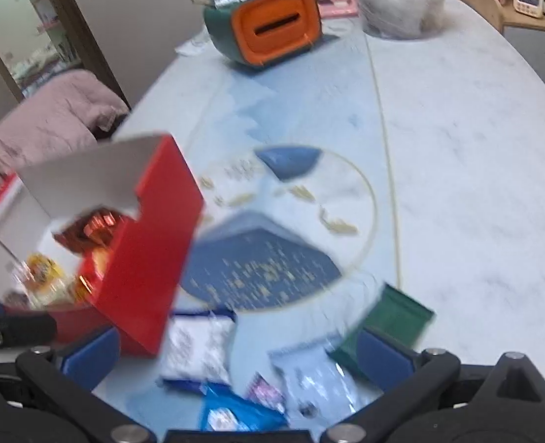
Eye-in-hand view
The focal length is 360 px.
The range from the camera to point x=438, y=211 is 35.3 cm.
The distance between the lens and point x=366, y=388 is 24.8 cm.
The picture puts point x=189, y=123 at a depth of 58.5 cm.
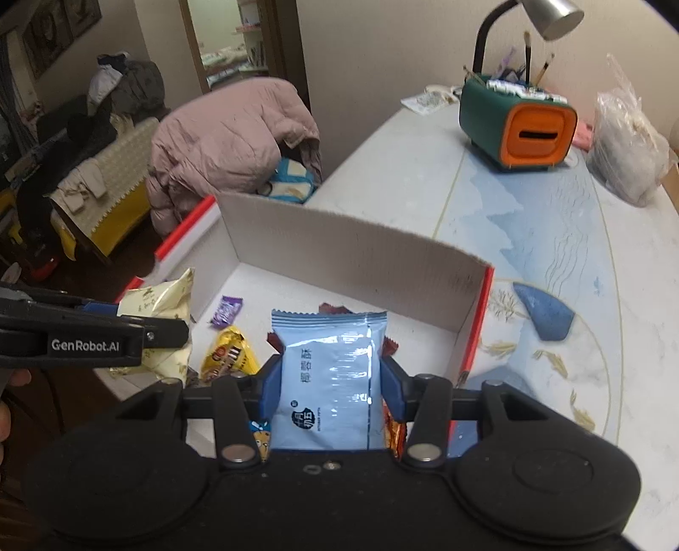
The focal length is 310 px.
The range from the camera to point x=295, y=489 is 4.7 cm.
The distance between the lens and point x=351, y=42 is 81.5 cm.
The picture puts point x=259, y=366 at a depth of 29.8 cm.
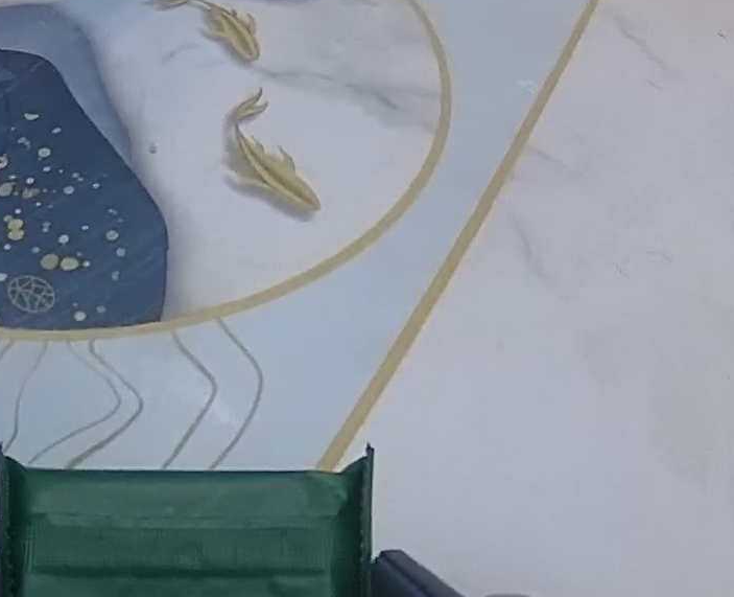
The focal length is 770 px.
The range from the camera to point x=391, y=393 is 18.7 cm.
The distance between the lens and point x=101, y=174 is 20.7 cm.
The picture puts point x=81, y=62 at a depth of 23.2 cm.
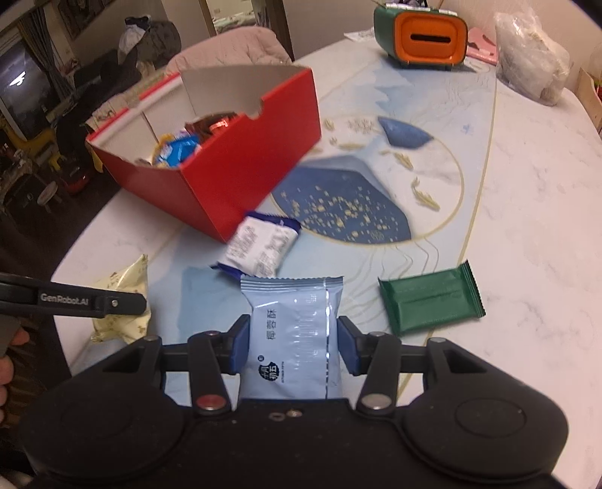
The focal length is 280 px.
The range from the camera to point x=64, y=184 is 181.8 cm.
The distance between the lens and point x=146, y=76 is 137.6 cm.
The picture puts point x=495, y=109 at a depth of 36.3 cm.
